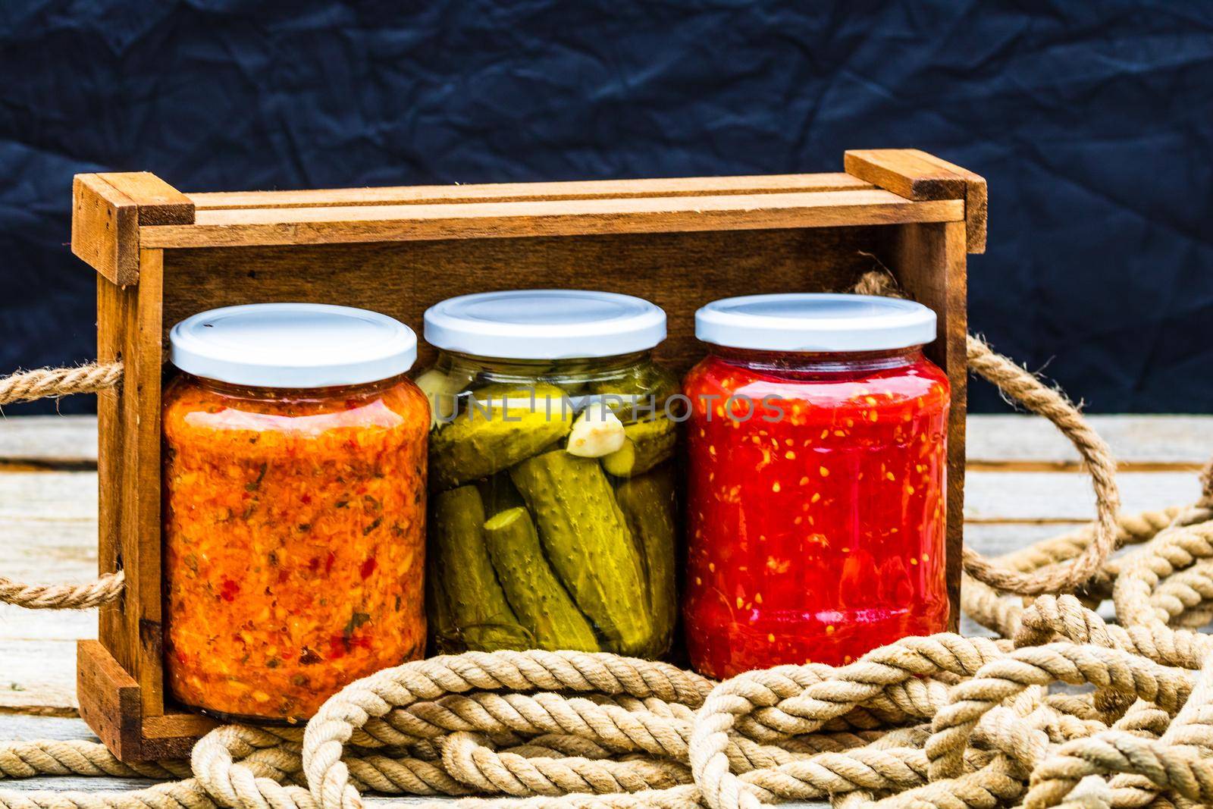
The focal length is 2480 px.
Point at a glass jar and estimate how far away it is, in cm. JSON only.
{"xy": [290, 507], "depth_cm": 81.8}
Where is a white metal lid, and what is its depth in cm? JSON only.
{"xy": [293, 345], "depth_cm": 83.2}
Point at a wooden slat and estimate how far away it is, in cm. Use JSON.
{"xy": [546, 221], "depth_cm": 86.7}
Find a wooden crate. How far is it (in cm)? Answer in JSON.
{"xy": [458, 260], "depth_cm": 92.8}
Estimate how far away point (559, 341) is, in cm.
85.4
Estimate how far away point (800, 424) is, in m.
0.855
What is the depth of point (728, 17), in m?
1.222
